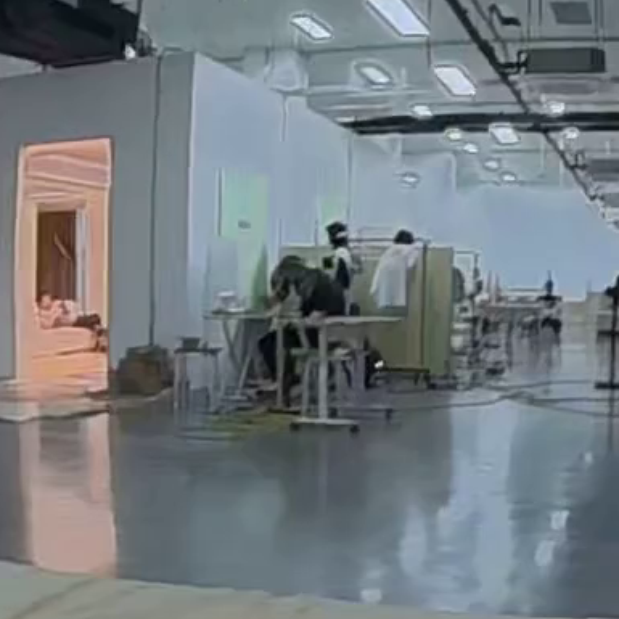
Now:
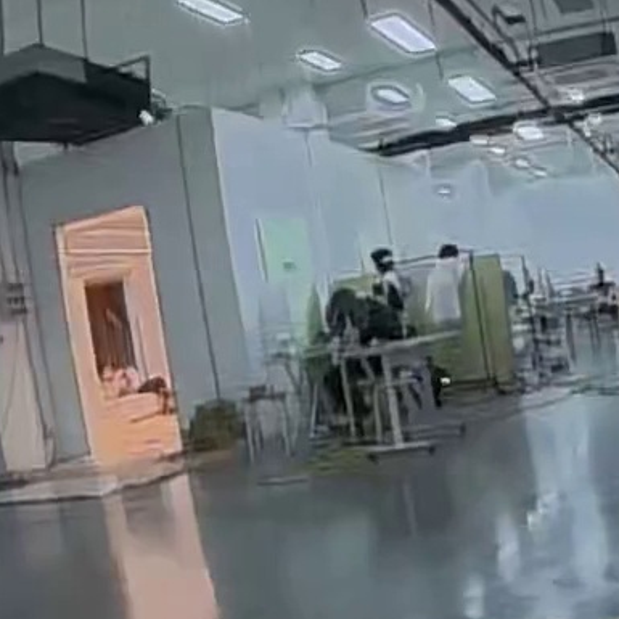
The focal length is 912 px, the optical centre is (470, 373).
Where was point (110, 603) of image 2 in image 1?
[9, 527]
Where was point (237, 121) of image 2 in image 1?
[218, 72]
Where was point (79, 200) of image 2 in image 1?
[48, 123]
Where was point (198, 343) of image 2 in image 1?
[140, 285]
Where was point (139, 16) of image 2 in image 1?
out of view
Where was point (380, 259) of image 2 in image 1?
[334, 233]
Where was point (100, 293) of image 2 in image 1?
[52, 219]
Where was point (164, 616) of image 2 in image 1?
[61, 548]
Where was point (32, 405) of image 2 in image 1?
out of view
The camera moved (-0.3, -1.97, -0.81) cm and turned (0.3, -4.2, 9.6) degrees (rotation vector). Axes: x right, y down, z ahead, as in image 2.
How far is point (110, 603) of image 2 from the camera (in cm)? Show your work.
Match in image 1: (9, 527)
Lens distortion: too large to triangulate
Estimated depth ~ 355.4 cm
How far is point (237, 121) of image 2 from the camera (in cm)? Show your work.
Match in image 1: (218, 72)
Lens distortion: too large to triangulate
Estimated depth ~ 774.8 cm
